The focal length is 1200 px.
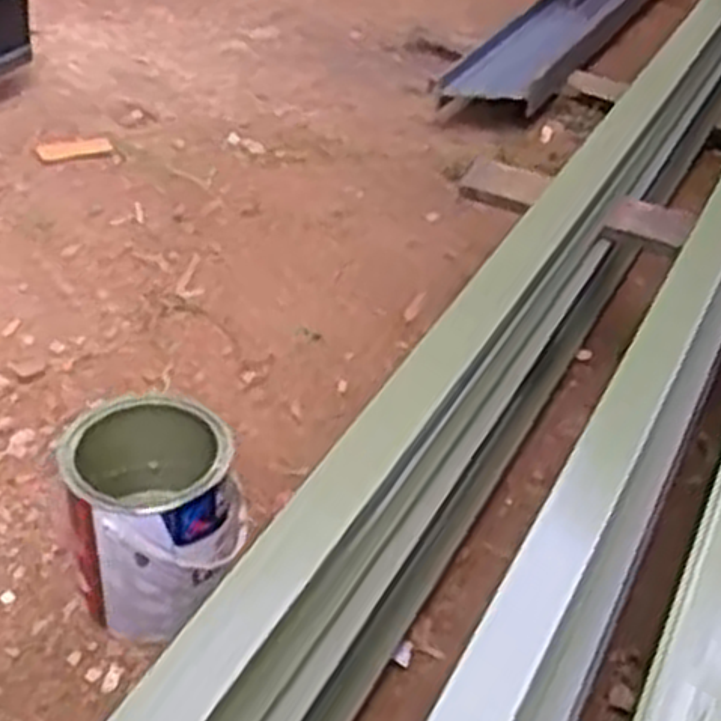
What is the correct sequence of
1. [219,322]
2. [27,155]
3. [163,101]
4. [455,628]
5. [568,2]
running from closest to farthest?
[455,628] → [219,322] → [27,155] → [163,101] → [568,2]

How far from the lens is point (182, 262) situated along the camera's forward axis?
177.1 cm

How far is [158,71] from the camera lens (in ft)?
7.503

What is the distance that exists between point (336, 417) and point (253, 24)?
1326 mm

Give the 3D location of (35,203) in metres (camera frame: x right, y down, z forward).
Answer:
(-0.512, -0.247, 1.886)

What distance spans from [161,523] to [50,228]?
854mm

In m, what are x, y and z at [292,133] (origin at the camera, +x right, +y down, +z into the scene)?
(-0.122, -0.410, 2.148)

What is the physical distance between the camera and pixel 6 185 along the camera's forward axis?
1.923m

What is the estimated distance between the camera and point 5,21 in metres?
2.047

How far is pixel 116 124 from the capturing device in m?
2.069

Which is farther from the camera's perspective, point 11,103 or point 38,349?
point 11,103

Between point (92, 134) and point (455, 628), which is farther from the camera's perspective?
point (92, 134)

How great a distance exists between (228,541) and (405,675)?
0.228 m

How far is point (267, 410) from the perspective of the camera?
1.548 metres

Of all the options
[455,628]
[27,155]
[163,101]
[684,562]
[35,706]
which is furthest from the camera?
[163,101]

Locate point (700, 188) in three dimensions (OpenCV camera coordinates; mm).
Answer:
(585, -296, 2049)

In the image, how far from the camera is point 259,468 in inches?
58.16

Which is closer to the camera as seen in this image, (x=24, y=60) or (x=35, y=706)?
(x=35, y=706)

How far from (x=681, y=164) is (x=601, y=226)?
21.77 inches

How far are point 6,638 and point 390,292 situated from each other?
780mm

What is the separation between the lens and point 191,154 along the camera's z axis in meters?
1.992

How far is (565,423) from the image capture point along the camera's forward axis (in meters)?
1.620

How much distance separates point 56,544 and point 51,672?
15.4 cm
